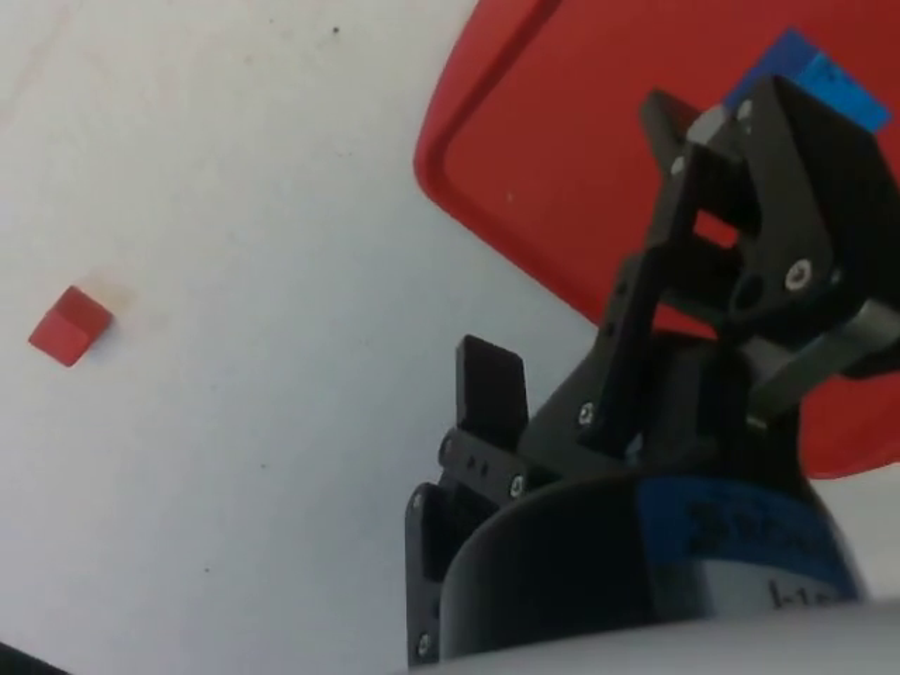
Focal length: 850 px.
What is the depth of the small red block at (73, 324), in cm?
48.6
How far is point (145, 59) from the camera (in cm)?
43.6
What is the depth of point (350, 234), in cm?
48.8
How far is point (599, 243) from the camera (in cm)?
48.7
